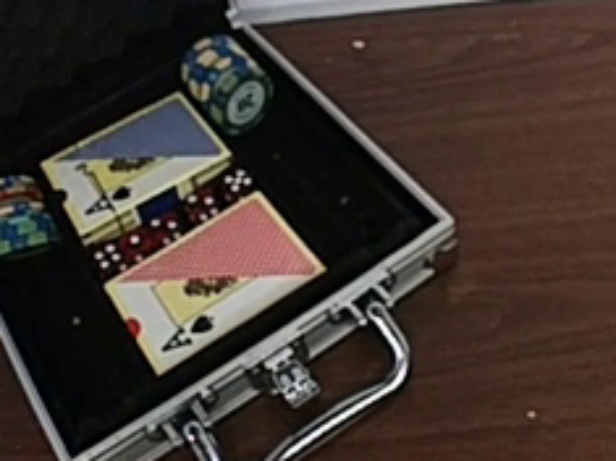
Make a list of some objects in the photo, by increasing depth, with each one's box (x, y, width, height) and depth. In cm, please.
- playing card: [105, 194, 220, 178], 40.1 cm
- playing card: [42, 94, 186, 144], 44.9 cm
- poker chip stack: [181, 34, 92, 102], 48.2 cm

